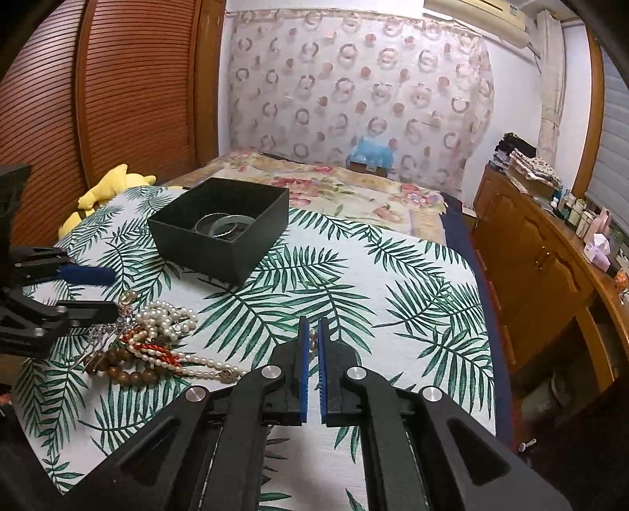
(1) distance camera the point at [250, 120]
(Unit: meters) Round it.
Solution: 1.93m
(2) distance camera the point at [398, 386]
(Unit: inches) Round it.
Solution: 7in
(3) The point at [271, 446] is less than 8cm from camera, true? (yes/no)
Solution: no
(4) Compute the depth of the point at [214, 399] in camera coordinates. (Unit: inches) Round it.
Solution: 3in
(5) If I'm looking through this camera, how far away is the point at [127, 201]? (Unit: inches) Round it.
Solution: 15in
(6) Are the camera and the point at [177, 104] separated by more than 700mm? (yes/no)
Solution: yes
